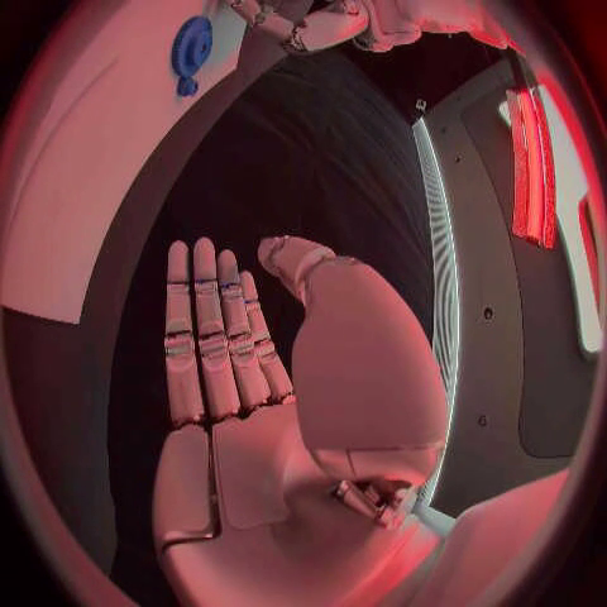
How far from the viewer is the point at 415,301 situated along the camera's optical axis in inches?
47.86

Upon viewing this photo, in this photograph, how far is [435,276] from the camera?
1.477 meters

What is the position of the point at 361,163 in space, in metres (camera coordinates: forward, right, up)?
(0.953, 0.408, 0.740)

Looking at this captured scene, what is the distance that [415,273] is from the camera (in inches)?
49.16

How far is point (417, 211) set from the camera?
4.560 feet

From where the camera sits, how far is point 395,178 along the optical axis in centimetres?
119.5

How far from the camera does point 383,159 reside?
1.128 metres

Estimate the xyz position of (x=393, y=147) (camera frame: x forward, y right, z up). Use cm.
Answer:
(127.7, 93.7, 123.5)

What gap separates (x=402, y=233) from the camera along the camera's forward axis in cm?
117.1

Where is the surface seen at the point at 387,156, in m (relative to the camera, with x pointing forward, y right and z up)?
(1.173, 0.771, 1.028)

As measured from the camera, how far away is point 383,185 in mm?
1077

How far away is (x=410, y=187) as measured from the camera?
135.6 cm
